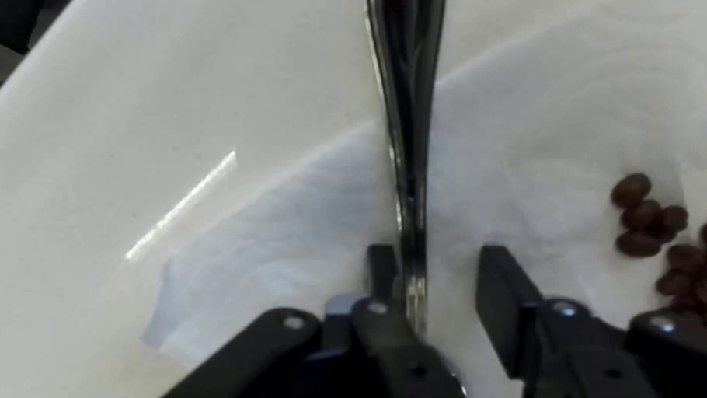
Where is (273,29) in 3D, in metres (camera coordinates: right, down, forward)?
(-0.021, -0.043, 0.147)

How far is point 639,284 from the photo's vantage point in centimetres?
18.2

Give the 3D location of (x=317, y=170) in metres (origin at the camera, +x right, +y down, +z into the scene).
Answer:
(-0.010, -0.008, 0.162)

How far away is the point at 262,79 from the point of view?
0.498ft

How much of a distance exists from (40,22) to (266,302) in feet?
3.368

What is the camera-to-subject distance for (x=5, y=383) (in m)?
0.184

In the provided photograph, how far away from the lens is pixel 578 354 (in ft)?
0.339

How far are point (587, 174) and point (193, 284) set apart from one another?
0.397ft

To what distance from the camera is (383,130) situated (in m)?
0.159

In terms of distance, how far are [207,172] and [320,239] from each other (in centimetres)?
3.8

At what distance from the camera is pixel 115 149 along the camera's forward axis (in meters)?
0.157

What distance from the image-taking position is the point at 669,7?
0.148 metres

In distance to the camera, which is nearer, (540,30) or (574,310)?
(574,310)

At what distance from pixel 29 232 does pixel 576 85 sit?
159mm

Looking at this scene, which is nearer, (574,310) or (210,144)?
(574,310)

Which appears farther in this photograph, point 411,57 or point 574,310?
point 411,57

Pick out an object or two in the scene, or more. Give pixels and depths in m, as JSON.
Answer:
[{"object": "white napkin", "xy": [283, 218], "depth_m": 0.167}, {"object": "silver spoon", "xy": [406, 80], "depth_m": 0.151}]

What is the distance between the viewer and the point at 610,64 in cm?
15.3
